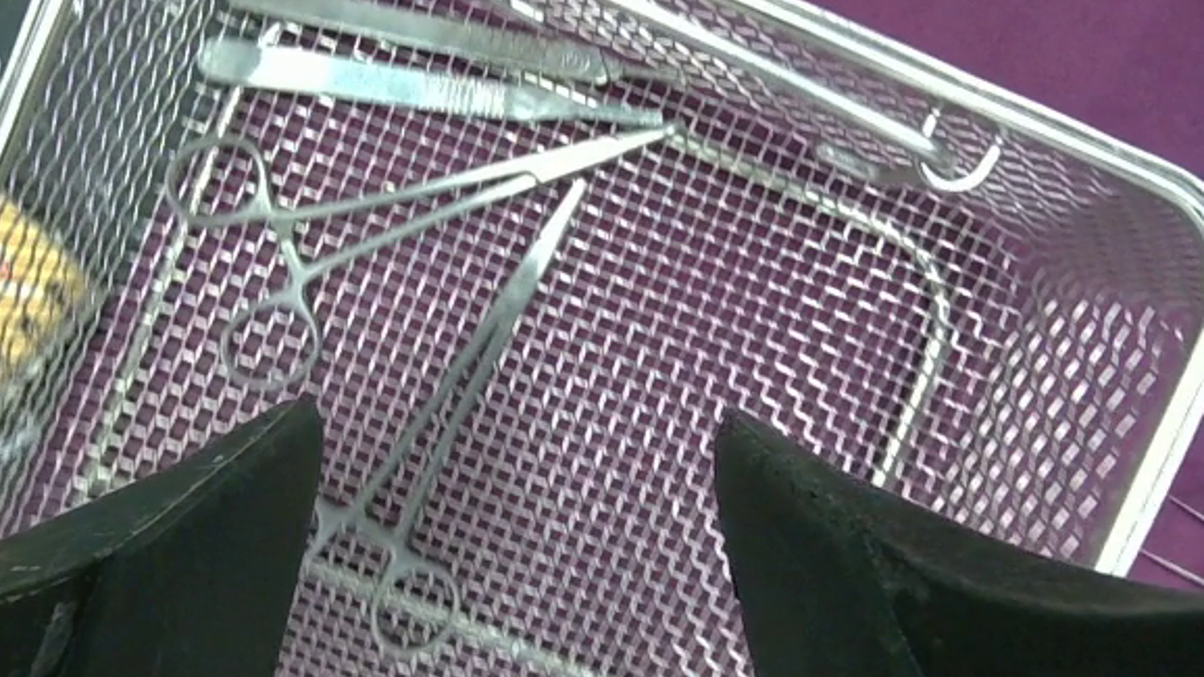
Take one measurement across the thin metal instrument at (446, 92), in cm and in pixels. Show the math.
Actual size ≈ 12.6 cm
Endpoints: (198, 57), (658, 123)
Size in pixels = √((658 − 198)² + (123 − 57)²) = 465 px
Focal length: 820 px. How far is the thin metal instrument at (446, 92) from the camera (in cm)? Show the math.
Depth = focal length × actual size ÷ size in pixels = 820 × 12.6 ÷ 465 = 22.2 cm
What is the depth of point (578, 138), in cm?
22.7
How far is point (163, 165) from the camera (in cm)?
22.5
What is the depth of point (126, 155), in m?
0.211
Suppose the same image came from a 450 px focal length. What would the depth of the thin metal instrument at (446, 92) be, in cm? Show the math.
Depth = focal length × actual size ÷ size in pixels = 450 × 12.6 ÷ 465 = 12.2 cm
